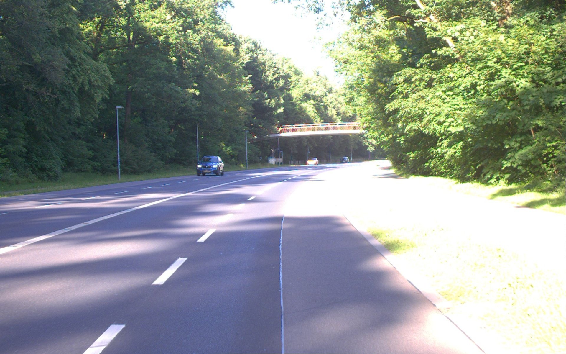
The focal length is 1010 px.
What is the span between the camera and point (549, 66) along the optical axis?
35.1 m

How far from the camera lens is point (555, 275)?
40.9 ft

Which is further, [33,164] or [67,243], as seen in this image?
[33,164]

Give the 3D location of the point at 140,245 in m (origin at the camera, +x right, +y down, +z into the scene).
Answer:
(-2.42, 1.24, 17.41)

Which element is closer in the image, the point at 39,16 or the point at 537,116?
the point at 537,116

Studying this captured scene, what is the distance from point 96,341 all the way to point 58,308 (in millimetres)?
1878

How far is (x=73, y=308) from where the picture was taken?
10.3 metres

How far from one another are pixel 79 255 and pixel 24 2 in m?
42.0

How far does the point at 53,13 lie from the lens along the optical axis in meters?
53.7

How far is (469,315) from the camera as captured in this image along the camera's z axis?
10.1 metres

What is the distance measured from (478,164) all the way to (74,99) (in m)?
28.2

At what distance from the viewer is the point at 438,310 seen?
1047 centimetres

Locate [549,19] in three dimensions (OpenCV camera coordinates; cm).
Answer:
(983, -560, 3706)

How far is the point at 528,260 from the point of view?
14030 millimetres

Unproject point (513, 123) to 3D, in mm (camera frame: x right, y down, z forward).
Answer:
(7712, -1653, 33577)

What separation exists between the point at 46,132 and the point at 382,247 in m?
47.4

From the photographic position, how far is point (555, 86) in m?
34.1

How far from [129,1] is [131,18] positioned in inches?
407

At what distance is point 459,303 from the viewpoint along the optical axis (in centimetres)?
1084

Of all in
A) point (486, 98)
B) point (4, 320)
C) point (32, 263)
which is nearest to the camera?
point (4, 320)

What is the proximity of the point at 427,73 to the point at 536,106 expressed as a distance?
1744 cm

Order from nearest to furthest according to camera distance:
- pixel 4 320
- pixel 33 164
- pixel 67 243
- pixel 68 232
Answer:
pixel 4 320, pixel 67 243, pixel 68 232, pixel 33 164

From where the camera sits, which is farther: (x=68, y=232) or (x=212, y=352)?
(x=68, y=232)
